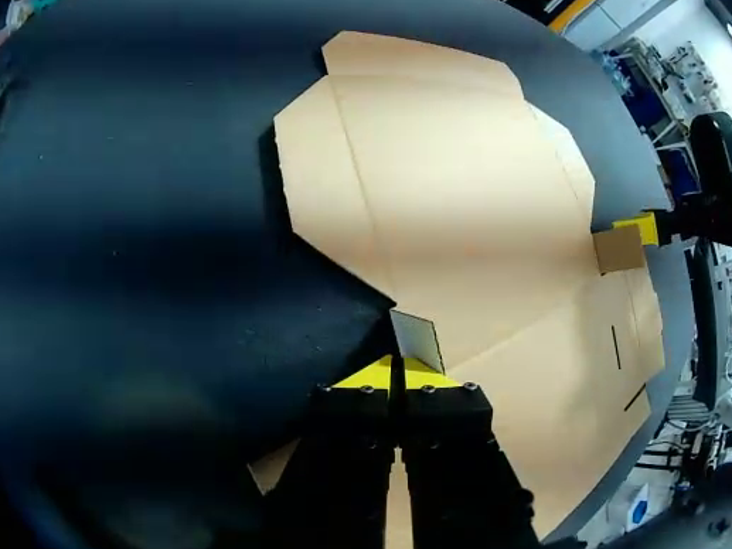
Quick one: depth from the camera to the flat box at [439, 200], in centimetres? Roughly 15 cm from the viewpoint.
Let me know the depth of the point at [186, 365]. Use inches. It's about 4 in away.
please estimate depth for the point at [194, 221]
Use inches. Its depth is about 5 in.
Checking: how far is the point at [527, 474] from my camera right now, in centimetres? 14 cm.
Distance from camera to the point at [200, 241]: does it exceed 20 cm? No.
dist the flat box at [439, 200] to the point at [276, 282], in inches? Just about 4 in.
